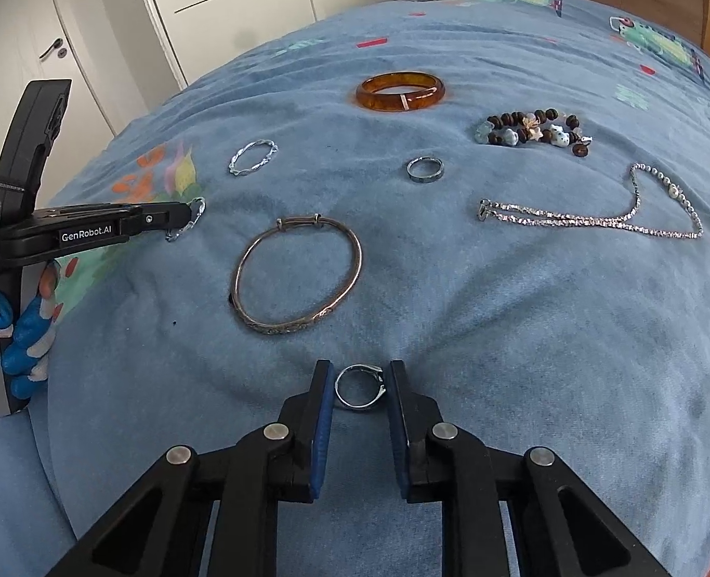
1. farther from camera: point (255, 374) than point (502, 153)?
no
2. Depth check: which is nearer the camera, point (306, 256) or point (345, 324)?
point (345, 324)
3. I want to know how far point (101, 319) is from the camera. [inches]
6.5 inches
4. What's the camera depth reading for point (443, 382)? [inches]
4.1 inches
5. Quick sanity check: point (171, 115) more than 11 inches out from the camera?
yes
